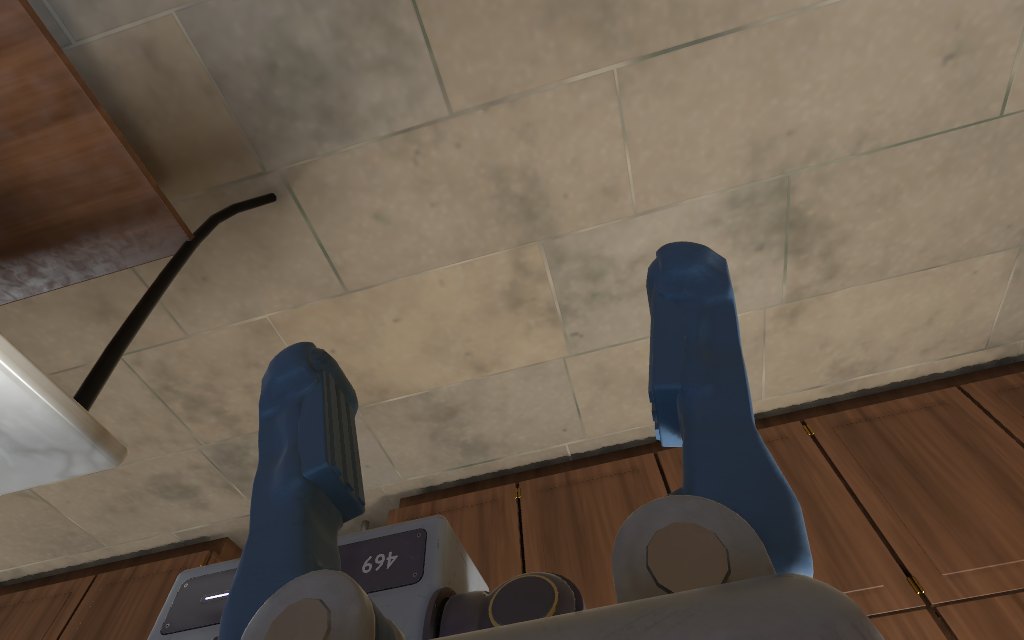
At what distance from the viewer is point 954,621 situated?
121.9cm

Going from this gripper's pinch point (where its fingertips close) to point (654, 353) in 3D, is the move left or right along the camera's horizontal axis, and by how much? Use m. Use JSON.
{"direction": "right", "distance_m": 0.030}

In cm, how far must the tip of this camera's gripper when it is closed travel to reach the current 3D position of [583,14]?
119.2

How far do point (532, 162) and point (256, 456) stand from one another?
142.2cm

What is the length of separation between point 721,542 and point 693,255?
5.8 cm

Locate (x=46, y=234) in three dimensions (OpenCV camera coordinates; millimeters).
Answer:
(-893, -164, 992)

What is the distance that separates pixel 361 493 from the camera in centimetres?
10.0

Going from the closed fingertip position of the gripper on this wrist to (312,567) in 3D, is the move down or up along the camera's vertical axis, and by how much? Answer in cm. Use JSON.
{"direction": "down", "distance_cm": 3.5}

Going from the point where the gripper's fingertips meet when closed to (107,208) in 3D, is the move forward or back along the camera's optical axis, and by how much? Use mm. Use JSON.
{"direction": "forward", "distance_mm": 847}

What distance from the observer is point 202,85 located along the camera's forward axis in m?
1.145

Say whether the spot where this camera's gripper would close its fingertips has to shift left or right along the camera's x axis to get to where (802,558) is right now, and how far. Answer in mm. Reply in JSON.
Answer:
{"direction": "right", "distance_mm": 38}

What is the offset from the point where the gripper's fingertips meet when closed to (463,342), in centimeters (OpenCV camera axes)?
(-14.5, 6.7, 147.9)

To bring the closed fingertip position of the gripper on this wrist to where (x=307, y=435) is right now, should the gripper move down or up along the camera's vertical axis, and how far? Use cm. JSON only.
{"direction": "down", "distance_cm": 2.0}

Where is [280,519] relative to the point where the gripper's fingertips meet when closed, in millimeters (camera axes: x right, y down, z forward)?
(-33, 31, -38)

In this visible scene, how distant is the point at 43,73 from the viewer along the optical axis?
2.739ft

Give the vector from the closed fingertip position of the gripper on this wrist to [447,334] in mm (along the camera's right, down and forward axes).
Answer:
(-192, 42, 1458)

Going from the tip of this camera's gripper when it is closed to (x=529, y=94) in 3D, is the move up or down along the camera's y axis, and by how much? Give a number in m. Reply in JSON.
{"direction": "up", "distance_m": 0.523}

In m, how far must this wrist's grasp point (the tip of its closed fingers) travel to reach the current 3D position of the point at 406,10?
1.181

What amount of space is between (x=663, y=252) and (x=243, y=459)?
2.076 meters

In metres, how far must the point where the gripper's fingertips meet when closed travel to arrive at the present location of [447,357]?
1.528
